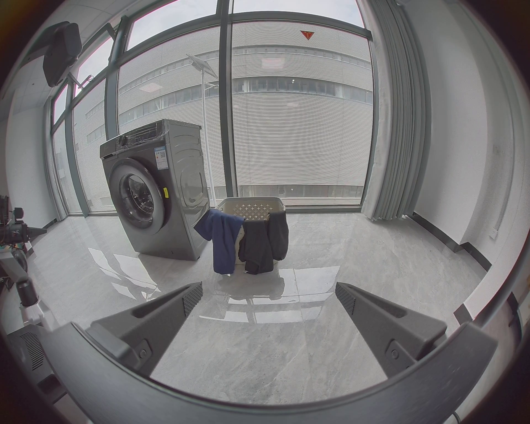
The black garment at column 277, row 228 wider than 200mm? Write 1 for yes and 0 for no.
0

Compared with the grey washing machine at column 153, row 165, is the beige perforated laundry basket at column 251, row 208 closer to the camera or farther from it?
farther

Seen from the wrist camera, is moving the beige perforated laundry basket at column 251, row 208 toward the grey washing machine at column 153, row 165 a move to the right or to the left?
left

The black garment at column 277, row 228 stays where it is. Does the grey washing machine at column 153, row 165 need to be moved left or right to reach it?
right

